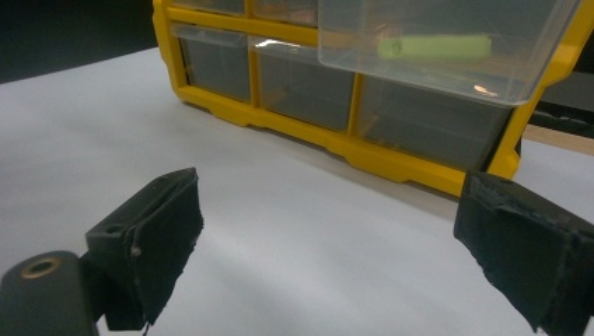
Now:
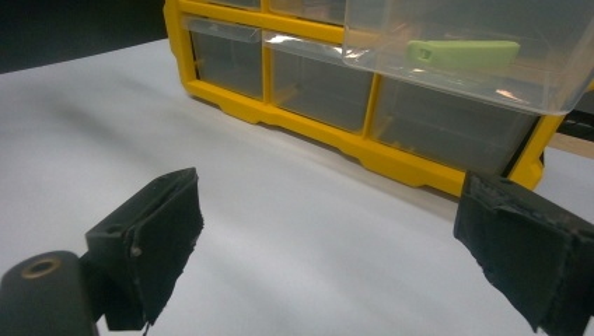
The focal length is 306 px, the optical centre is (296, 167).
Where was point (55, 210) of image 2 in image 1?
[49, 215]
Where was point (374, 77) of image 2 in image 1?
[356, 77]
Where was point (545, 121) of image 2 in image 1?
[517, 113]
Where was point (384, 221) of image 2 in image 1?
[370, 216]
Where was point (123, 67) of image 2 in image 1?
[117, 76]
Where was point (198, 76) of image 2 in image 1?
[188, 82]
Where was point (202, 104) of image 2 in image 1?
[194, 109]
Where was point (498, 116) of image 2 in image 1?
[474, 111]
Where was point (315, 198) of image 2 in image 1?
[303, 196]
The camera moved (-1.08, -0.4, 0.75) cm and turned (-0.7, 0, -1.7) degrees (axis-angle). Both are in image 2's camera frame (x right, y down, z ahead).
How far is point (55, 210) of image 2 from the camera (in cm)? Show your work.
Match in image 1: (49, 215)
Lens distortion: small
With the camera's turn undone = (49, 215) rotated by (0.7, 0, 1.7) degrees = (48, 204)
Shift in x = 48 - 55 = -7 px, too small to triangulate
Estimated depth ≈ 23.9 cm
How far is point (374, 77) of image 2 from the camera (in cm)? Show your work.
Match in image 1: (356, 77)
Lens distortion: small
With the camera's turn undone = (356, 77) rotated by (0.7, 0, 1.7) degrees = (359, 75)
Shift in x = 359 - 374 = -15 px
Pixels from centre = 359 - 296 = 63 px
Depth = (focal length × move right - pixels from centre × move ahead) / shift = (306 × (-1.08) - 63 × 0.75) / (-15) = (-330.48 - 47.25) / (-15) = -377.73 / (-15) = 25.2 cm
